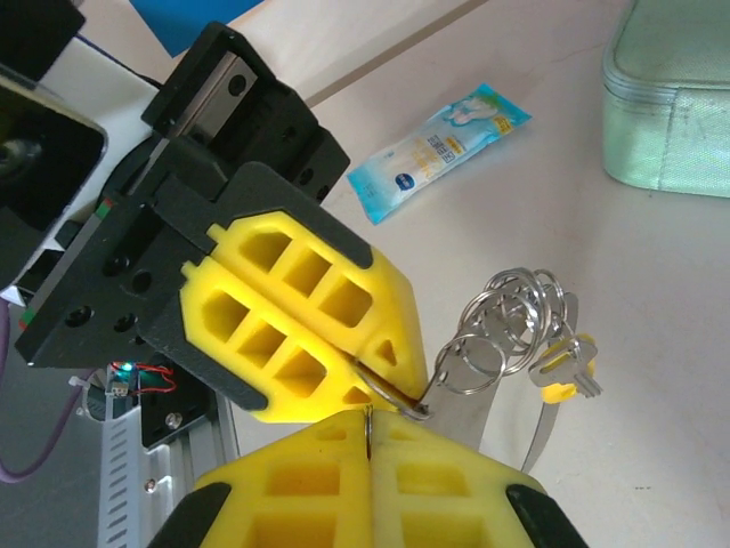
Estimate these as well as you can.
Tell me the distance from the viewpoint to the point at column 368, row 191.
around 45.2 centimetres
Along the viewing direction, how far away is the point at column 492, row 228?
around 37.5 centimetres
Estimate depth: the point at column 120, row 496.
around 36.2 centimetres
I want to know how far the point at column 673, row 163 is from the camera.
around 30.6 centimetres
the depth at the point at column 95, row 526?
around 35.4 centimetres
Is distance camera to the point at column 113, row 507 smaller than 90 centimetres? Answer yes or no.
yes
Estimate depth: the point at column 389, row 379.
around 10.8 centimetres
